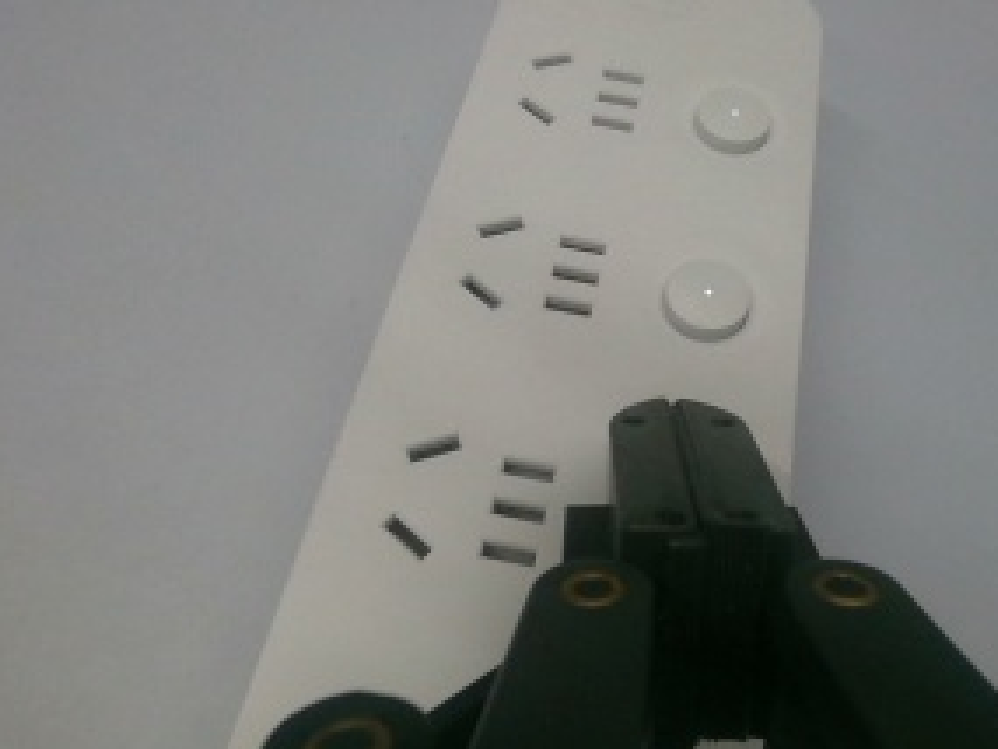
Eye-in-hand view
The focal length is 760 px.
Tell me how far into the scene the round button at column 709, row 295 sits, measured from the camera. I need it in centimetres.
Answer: It's roughly 12 cm from the lens.
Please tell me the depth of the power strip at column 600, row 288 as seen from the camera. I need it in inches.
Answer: Approximately 5 in.
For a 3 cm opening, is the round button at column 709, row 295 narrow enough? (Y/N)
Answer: Y.
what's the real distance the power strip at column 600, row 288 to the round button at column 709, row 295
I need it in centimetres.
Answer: About 2 cm apart.
